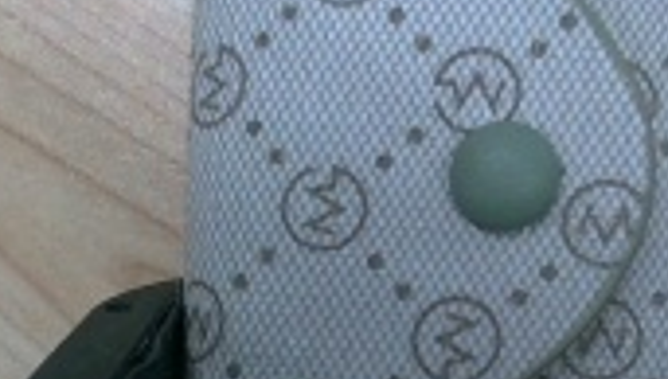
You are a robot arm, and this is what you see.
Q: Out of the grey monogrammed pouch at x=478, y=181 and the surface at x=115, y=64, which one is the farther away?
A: the surface at x=115, y=64
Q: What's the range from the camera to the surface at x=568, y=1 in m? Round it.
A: 0.08m
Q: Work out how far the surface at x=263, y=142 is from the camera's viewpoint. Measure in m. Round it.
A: 0.08m
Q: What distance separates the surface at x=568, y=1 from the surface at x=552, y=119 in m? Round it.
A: 0.01m
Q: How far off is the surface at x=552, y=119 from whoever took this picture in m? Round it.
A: 0.07m
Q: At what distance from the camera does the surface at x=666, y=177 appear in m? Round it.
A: 0.08m
